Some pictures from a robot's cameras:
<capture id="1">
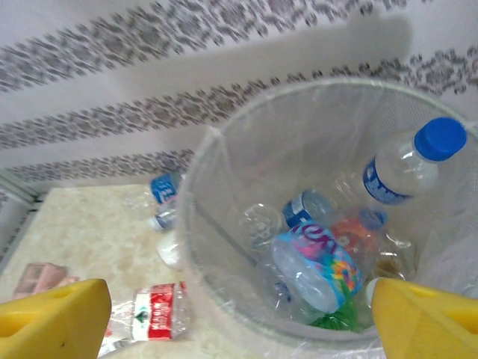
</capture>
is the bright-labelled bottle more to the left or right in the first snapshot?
right

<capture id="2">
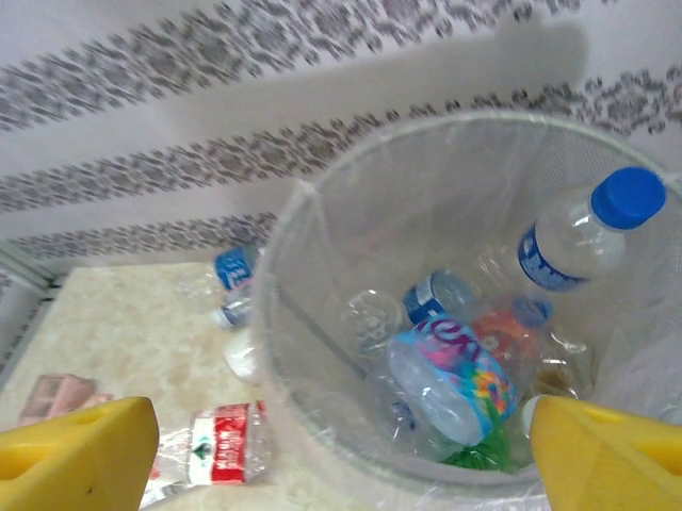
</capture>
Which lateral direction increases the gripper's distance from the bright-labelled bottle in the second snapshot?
left

